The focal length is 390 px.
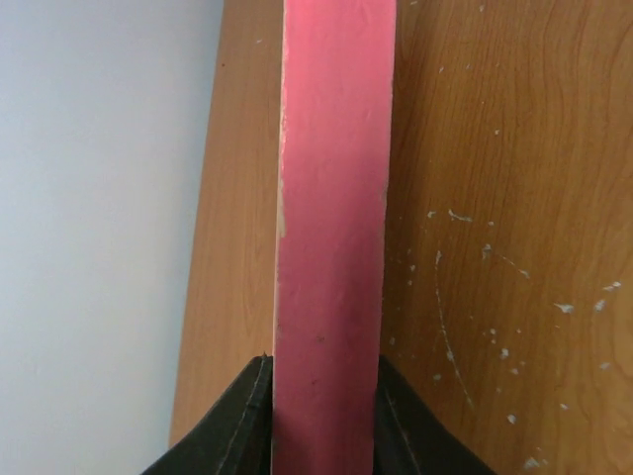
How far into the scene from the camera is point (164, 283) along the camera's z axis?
642mm

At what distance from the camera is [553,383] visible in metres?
0.231

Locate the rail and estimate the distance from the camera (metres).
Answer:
(331,247), 0.076 metres

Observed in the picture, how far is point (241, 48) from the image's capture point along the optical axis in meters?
0.558

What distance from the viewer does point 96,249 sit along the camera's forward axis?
1.867ft

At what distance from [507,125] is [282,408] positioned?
0.257 m

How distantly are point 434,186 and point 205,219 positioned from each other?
401mm

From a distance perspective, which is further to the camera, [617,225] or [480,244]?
[480,244]

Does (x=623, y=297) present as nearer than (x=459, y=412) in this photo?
Yes

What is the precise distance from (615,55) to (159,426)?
29.91 inches

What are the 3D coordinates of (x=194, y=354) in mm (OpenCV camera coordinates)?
(-185, 181, 601)

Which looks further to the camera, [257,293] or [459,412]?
[257,293]

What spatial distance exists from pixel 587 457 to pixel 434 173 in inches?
8.03

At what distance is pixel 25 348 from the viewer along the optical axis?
526 mm

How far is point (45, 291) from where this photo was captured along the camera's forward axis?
1.751 ft

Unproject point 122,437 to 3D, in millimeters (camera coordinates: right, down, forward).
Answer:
(-313, 326, 627)

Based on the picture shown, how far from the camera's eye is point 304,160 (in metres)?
0.075

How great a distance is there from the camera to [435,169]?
303mm
